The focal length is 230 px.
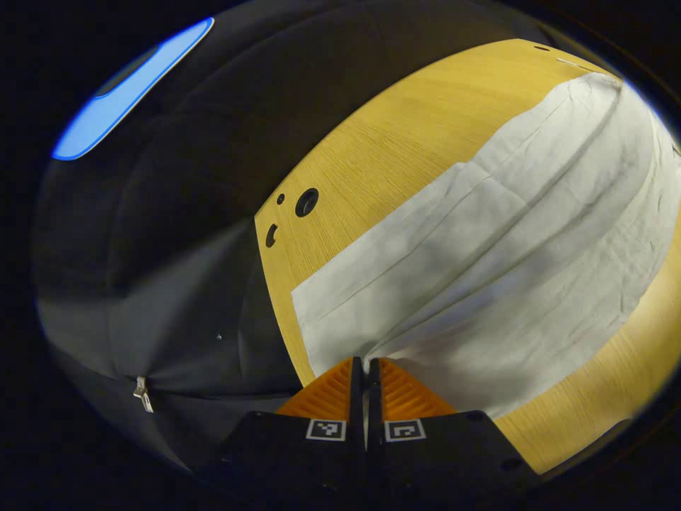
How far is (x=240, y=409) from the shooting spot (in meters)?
0.37

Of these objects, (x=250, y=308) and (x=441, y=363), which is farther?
(x=250, y=308)

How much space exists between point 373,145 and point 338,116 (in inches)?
6.42

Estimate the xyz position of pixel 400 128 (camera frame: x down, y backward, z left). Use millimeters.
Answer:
(-225, -291, -86)

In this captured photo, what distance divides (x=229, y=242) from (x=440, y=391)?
0.49m

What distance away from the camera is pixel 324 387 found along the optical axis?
10.6 centimetres

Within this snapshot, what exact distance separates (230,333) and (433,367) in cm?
46.6

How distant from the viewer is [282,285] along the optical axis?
331 millimetres

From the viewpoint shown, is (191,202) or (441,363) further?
(191,202)

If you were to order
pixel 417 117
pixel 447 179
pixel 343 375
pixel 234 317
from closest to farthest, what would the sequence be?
pixel 343 375
pixel 447 179
pixel 417 117
pixel 234 317

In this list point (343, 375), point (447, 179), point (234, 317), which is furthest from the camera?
point (234, 317)

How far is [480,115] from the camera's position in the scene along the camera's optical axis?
0.659 ft

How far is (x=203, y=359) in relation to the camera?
1.327 feet

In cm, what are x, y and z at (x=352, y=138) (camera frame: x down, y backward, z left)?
(-23.9, -36.1, -1.6)

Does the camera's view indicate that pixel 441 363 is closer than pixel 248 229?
Yes

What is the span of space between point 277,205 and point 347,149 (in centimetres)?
18.9

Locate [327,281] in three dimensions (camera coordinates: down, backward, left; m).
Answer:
(0.034, -0.265, 0.016)

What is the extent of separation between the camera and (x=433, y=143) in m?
0.24

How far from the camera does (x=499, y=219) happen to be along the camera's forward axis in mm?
155

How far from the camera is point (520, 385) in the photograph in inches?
3.61

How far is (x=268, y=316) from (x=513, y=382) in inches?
19.68

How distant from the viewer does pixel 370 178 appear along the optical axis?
0.29 metres

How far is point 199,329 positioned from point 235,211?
30.7cm
